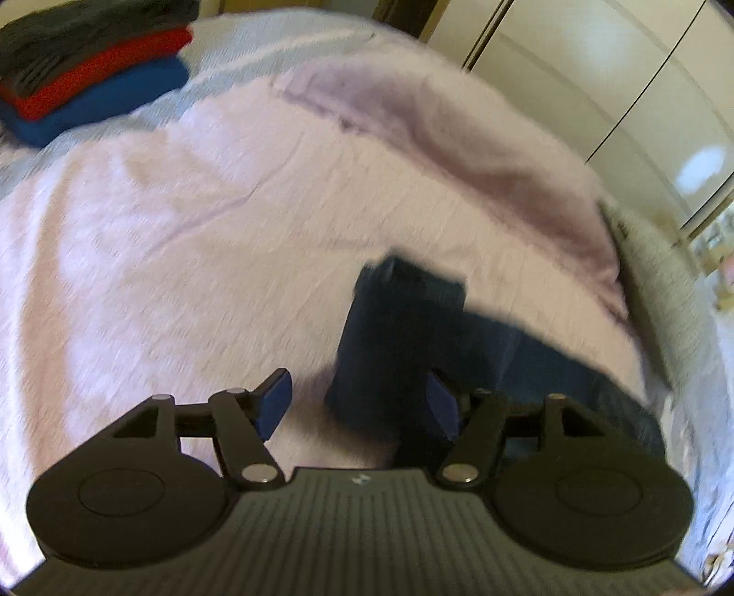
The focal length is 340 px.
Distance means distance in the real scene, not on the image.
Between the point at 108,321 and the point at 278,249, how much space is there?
17.4cm

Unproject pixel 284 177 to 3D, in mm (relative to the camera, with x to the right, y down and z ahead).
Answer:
(-91, -143, 383)

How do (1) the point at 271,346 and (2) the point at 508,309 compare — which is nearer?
(1) the point at 271,346

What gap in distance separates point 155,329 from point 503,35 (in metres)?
1.97

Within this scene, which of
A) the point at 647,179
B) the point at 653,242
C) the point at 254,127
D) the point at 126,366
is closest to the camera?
the point at 126,366

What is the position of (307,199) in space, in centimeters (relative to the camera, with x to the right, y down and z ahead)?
(-6.2, -11.2, 37.8)

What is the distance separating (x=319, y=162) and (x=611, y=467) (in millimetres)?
432

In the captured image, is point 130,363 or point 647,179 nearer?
point 130,363

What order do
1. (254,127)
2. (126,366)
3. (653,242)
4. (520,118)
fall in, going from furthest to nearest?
1. (520,118)
2. (653,242)
3. (254,127)
4. (126,366)

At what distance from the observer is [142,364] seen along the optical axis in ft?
0.66

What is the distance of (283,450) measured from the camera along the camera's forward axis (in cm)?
21.5

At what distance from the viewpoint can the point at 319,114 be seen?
460mm

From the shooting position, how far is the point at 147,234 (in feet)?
0.87

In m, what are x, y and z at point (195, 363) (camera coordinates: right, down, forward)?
(-0.117, 0.046, 0.220)

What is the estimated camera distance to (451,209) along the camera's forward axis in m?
0.46

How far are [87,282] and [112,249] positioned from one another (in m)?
0.04

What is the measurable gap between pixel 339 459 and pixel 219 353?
0.379 ft

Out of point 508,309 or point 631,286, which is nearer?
point 508,309

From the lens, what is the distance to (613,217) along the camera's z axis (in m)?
0.50

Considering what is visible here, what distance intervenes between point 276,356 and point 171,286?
4.15 inches

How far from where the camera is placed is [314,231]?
0.36 m

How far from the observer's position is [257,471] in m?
0.06

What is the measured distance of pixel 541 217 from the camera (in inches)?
19.89
